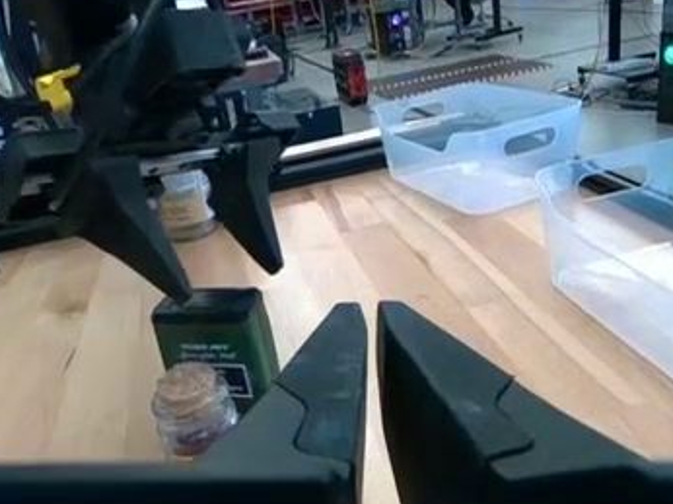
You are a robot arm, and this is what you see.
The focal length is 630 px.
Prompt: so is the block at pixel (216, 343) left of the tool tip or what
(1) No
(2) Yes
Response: 2

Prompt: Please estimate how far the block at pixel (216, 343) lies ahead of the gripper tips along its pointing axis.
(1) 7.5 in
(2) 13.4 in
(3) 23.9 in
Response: 1

